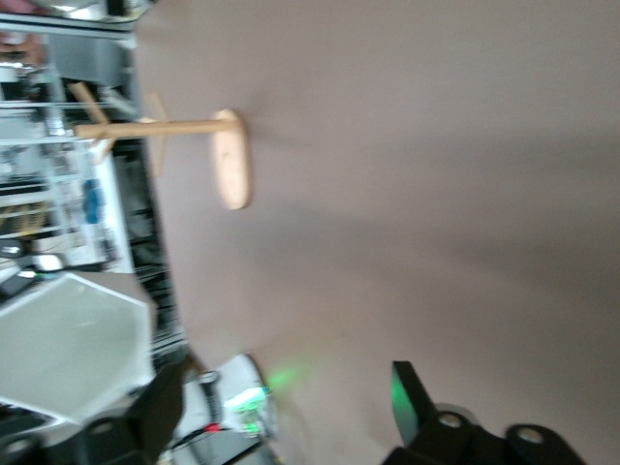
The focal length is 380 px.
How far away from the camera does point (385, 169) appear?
1.612ft

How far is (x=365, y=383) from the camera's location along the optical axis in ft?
2.06

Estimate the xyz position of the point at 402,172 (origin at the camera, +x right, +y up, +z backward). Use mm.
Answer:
(112, 76, -468)

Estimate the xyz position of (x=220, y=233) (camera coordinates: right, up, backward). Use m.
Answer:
(-0.250, 0.000, -1.017)

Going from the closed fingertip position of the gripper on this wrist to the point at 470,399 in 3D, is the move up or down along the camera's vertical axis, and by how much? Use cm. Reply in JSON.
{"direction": "down", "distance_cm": 14.5}

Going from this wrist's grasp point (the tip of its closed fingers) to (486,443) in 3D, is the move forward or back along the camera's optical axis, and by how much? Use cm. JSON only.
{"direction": "back", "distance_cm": 6.1}

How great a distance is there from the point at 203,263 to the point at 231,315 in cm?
20.5

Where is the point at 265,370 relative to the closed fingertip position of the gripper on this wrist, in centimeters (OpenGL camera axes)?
(-11.0, -29.4, -80.5)

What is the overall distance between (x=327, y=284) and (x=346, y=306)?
0.05 m

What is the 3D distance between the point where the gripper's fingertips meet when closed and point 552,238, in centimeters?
30.0

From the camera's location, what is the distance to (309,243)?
2.216 feet

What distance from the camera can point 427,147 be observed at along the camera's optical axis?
432 mm

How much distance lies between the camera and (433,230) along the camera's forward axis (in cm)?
45.0

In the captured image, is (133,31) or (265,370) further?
(133,31)

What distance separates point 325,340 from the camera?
0.70m

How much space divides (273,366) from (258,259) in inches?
10.93

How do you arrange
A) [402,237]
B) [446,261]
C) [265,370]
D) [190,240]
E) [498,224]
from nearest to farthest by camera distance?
[498,224] → [446,261] → [402,237] → [265,370] → [190,240]

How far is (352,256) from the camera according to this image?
58.5cm

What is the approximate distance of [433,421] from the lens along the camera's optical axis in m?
0.11

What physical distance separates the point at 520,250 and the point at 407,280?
0.16 m

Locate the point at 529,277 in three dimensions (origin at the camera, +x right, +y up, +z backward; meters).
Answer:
(0.215, -0.043, -0.369)

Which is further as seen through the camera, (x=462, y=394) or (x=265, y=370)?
(x=265, y=370)

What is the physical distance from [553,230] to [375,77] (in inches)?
10.74

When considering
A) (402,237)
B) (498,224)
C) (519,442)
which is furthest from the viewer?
(402,237)

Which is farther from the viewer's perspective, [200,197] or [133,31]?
[133,31]

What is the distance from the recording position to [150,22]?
112.7 centimetres

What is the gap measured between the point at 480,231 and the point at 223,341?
3.251ft
